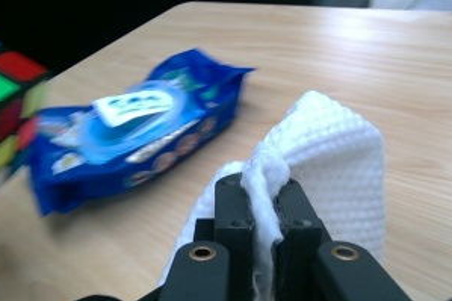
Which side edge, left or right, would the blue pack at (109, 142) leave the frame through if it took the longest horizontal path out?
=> Right.
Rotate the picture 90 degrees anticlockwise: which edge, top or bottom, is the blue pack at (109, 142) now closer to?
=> Bottom.
